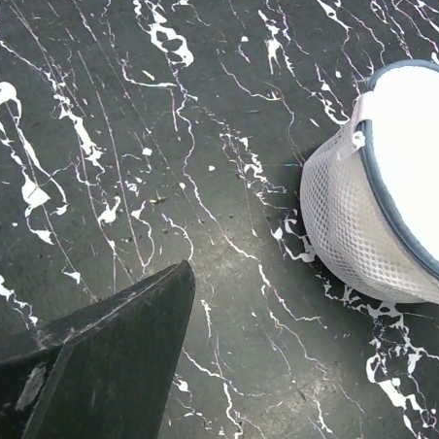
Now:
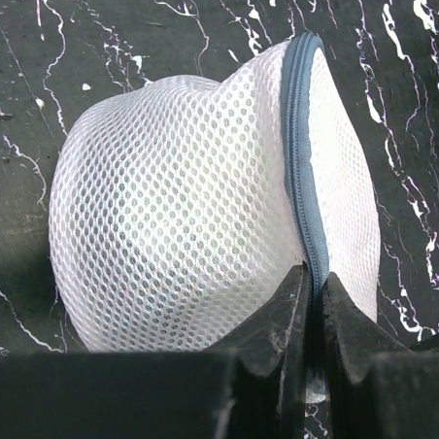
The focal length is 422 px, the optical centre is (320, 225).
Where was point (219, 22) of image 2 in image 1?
[299, 99]
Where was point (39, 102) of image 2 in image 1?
[182, 185]
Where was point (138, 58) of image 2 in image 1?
[244, 139]
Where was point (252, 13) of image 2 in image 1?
[323, 86]
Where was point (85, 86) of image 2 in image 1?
[211, 168]
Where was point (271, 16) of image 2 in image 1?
[339, 85]
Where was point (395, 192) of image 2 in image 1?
out of view
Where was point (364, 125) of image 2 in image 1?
hidden
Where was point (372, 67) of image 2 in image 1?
hidden
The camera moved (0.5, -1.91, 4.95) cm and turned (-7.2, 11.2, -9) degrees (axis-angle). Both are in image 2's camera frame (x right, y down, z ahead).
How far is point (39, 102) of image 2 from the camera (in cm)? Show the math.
Same point in image 1: (182, 185)
Lens distortion: too large to triangulate
Estimated depth ≈ 23.7 cm
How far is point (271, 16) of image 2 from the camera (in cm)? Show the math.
Same point in image 1: (339, 85)
Lens distortion: small
With the camera's turn undone = (339, 85) rotated by (7.2, -11.2, 9) degrees = (283, 21)
Parallax in x = 283 − 271 = 12 px
Pixels from centre = 283 − 320 = -37 px
Depth = (focal length × move right − pixels from centre × move ahead) / parallax = (422 × 0.5 − (-37) × 4.95) / 12 = (211 − (-183.15)) / 12 = 394.15 / 12 = 32.8 cm
